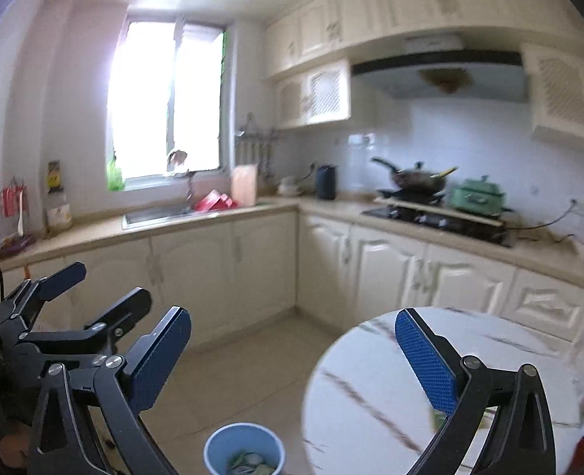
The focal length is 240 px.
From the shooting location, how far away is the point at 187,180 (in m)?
1.441

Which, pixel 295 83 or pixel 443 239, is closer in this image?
pixel 443 239

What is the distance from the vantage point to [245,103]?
5.388 ft

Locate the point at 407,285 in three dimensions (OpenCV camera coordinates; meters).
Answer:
(0.506, 0.207, 0.970)

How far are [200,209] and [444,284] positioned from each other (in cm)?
128.5

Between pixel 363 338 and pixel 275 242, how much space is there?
3.269 ft

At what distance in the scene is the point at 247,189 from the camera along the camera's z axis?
1421 mm

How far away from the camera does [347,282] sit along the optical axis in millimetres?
1242

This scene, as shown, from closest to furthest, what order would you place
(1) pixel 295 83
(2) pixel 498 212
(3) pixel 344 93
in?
1. (2) pixel 498 212
2. (3) pixel 344 93
3. (1) pixel 295 83

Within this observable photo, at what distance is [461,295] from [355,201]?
3.031 ft

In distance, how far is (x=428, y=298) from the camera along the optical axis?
0.897 meters

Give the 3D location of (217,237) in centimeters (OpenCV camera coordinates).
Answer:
(-35.5, 0.1, 113.6)

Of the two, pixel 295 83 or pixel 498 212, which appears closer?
pixel 498 212

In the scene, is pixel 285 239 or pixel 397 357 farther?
pixel 285 239

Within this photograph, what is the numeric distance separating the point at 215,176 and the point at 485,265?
5.364 feet

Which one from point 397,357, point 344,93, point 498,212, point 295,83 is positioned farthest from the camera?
point 295,83

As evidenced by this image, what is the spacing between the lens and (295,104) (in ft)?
5.378

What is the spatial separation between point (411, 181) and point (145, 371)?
117.1 cm

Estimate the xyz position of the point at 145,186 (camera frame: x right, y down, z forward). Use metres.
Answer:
(-0.905, -0.314, 1.289)

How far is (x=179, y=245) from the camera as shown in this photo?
1011mm

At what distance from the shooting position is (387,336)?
1.391ft

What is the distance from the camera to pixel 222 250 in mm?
1168

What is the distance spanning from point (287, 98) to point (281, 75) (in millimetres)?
198
